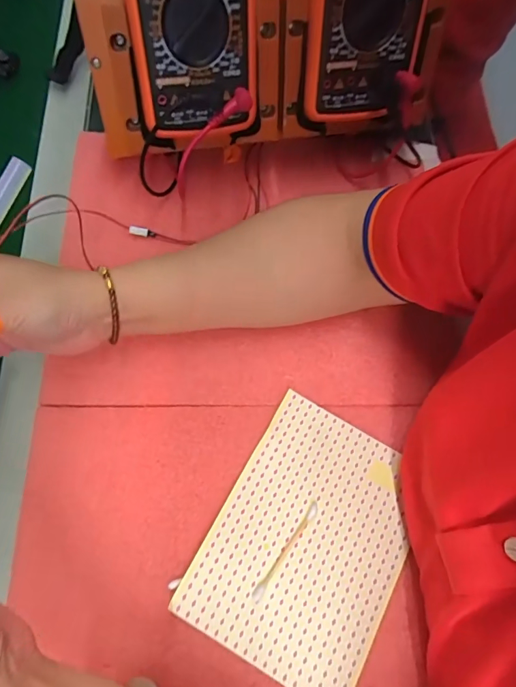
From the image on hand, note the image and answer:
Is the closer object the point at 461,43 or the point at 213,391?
the point at 213,391

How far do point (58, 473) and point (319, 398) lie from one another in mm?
199

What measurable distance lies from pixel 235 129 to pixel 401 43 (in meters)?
0.133

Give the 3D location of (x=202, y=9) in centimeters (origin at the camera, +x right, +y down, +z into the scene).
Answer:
(-3.7, -21.8, 27.9)

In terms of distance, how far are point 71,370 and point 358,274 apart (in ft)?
0.748

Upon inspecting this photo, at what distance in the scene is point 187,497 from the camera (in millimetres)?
287

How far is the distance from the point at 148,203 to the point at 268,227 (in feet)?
0.408

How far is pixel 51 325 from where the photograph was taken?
0.247m

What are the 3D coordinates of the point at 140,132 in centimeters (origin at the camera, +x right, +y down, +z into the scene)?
(-9.3, -16.5, 32.8)

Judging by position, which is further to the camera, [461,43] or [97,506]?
[461,43]

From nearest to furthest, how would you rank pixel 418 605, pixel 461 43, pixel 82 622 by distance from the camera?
pixel 82 622 → pixel 418 605 → pixel 461 43

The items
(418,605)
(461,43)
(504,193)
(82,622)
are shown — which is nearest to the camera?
(504,193)

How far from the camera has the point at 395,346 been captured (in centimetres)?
34.4

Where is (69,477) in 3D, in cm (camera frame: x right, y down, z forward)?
(-13.4, 9.5, 28.3)

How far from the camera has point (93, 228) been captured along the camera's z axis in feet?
1.127

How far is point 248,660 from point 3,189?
32.5 centimetres

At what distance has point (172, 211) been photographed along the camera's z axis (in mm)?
370

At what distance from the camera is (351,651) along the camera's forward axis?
0.856 ft

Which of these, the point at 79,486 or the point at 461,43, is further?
the point at 461,43

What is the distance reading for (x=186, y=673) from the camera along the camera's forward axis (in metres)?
0.247

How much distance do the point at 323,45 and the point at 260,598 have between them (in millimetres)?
383

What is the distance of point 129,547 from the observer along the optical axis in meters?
0.272

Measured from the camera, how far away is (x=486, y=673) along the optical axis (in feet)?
0.657
